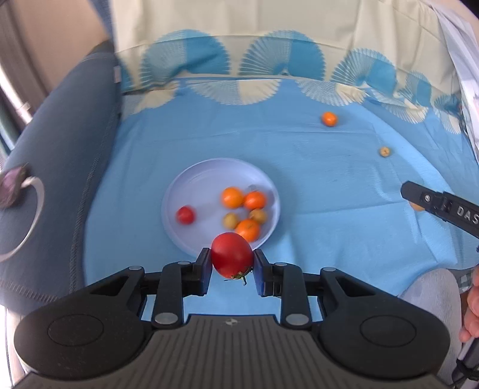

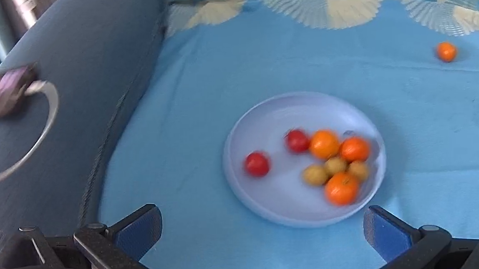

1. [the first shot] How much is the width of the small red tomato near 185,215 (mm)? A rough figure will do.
36
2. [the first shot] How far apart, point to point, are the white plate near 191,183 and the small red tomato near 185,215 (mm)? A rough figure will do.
73
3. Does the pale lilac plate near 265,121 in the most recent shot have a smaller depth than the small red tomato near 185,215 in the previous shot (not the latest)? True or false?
False
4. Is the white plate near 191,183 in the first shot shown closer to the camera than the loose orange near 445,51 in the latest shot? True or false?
True
